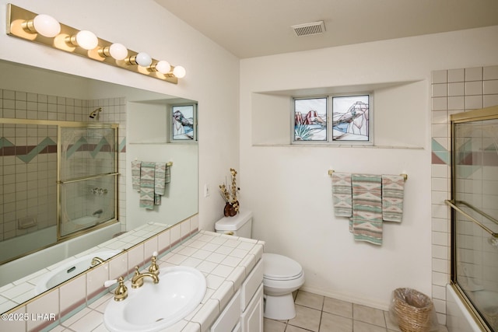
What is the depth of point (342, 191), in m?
2.15
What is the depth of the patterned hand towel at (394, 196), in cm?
199.3
